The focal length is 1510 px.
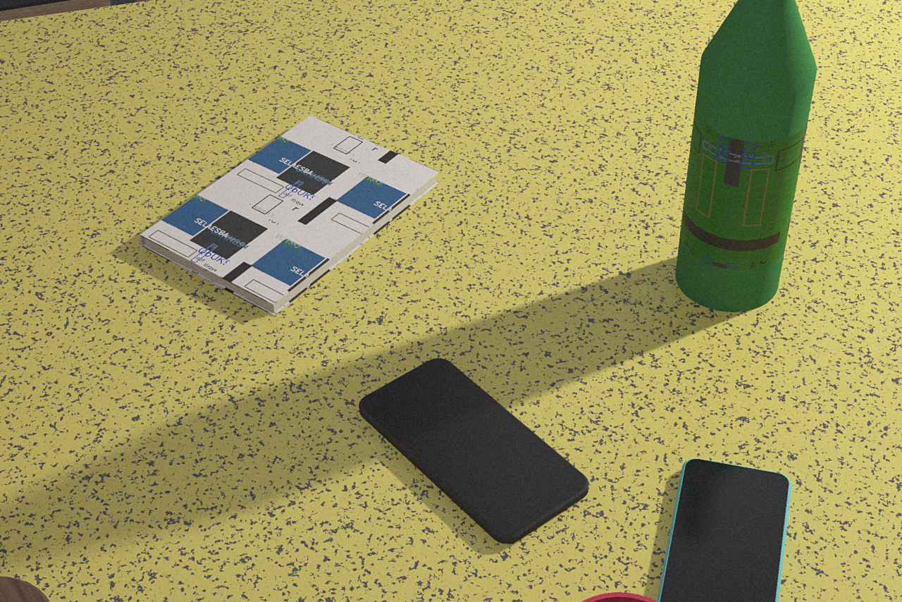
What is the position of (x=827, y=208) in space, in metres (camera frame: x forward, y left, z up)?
(1.182, -0.295, 0.073)

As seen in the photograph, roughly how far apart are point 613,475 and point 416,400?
0.465ft

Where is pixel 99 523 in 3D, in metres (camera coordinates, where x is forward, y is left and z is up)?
(0.946, 0.221, -0.140)

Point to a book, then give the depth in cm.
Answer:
[289, 213], 116.4 cm

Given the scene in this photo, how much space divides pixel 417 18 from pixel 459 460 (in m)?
0.566

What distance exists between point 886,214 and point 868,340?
151 millimetres

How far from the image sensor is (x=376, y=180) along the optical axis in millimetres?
1195

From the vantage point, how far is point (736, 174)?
101.2cm

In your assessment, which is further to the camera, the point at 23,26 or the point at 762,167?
the point at 23,26

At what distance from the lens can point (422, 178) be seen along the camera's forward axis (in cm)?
119.6

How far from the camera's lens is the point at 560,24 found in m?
1.393

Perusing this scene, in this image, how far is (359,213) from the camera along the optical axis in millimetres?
1162

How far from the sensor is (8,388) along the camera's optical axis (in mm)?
1037

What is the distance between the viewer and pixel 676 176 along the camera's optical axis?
1215 mm

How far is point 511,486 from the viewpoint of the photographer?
3.135 ft

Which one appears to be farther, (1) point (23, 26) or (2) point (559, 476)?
(1) point (23, 26)

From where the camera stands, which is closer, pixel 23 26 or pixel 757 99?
pixel 757 99

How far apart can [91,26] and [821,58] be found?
0.667 m
